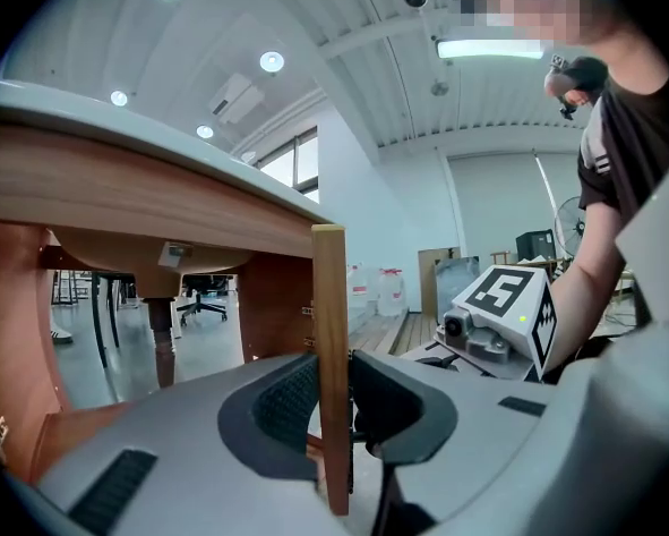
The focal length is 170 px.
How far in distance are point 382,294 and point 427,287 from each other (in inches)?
35.41

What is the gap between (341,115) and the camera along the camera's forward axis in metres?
1.707

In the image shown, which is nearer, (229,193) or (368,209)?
(229,193)

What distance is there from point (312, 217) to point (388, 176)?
2.970 m

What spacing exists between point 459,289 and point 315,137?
467.1cm

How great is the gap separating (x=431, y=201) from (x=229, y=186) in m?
2.872

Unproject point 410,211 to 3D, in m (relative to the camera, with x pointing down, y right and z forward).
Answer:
(-0.890, 1.196, 2.502)

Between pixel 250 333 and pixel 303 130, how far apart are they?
213.35 inches

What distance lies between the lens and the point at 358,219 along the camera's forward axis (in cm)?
291.8

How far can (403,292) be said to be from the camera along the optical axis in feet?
6.915

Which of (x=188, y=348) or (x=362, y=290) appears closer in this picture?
(x=188, y=348)

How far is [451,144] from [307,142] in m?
3.487

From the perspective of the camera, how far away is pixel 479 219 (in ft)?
6.876

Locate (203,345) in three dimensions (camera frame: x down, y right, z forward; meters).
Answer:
(0.459, -0.772, 0.817)

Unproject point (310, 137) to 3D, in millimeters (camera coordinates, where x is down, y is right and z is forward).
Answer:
(-3503, -633, 3915)

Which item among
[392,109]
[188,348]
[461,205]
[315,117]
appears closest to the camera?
[188,348]

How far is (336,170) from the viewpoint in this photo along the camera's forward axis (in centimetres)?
316.2

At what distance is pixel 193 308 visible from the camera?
4.346 feet

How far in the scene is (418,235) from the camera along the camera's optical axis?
2440 millimetres

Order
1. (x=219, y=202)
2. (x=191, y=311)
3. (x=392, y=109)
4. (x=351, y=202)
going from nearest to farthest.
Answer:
(x=219, y=202)
(x=191, y=311)
(x=392, y=109)
(x=351, y=202)

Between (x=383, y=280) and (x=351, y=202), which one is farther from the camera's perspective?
(x=351, y=202)

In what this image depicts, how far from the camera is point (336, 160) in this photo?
3.171 metres

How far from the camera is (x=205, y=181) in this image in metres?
0.136
